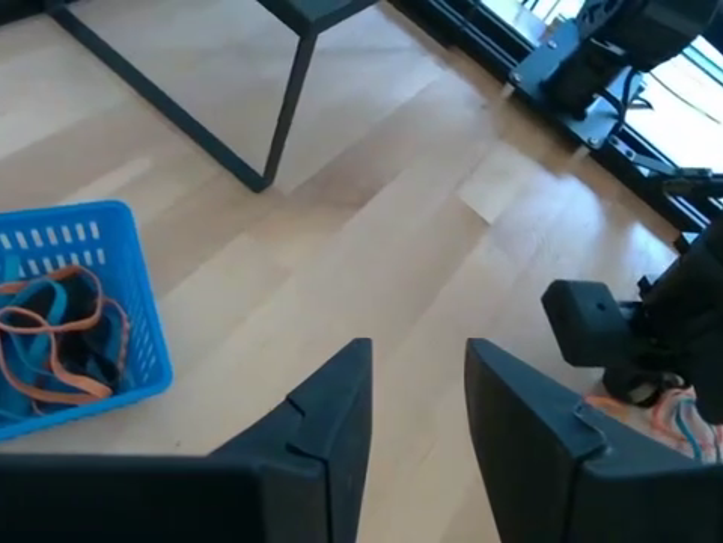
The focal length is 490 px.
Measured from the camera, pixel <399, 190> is 42.7cm away.
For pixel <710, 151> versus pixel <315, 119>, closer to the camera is pixel <315, 119>.
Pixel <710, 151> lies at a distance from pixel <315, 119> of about 53.3cm.
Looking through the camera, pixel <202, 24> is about 44.1cm away.
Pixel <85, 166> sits 34.1cm from the camera.
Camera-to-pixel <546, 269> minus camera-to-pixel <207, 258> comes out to 10.5cm.
